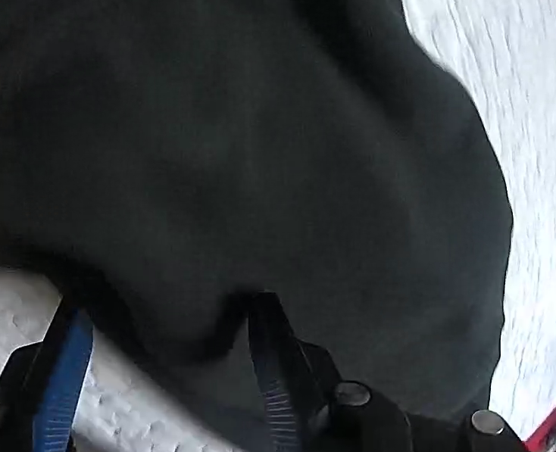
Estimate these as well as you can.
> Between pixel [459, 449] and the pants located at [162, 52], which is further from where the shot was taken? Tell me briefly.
I'd go with the pants located at [162, 52].
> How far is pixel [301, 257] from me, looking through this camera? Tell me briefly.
Depth: 0.164 m.
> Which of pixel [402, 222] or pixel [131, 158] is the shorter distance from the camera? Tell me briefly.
Closer: pixel [131, 158]
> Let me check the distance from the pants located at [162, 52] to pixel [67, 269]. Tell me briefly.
I get 0.071 m.
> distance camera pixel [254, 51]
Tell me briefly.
Close to 0.133 m.
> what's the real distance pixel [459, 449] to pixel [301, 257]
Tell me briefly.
That's roughly 0.096 m.
